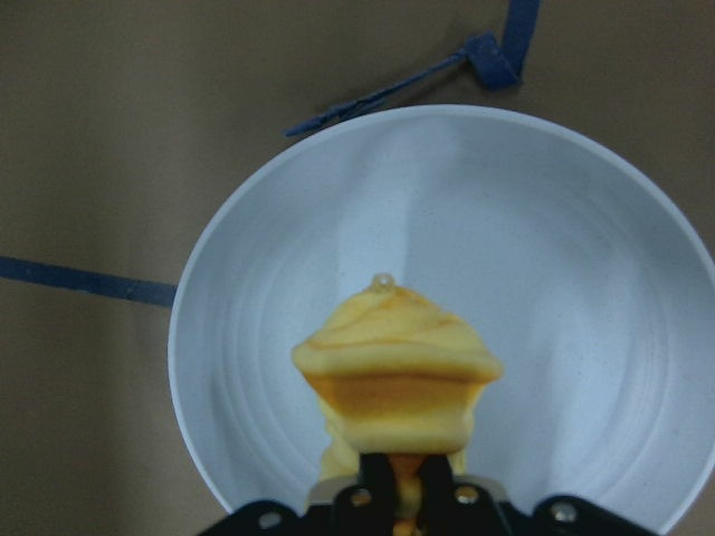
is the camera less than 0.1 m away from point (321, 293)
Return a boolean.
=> False
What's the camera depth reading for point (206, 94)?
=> 0.199 m
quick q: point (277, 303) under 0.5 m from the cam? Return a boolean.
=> True
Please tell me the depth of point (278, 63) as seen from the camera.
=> 0.192 m
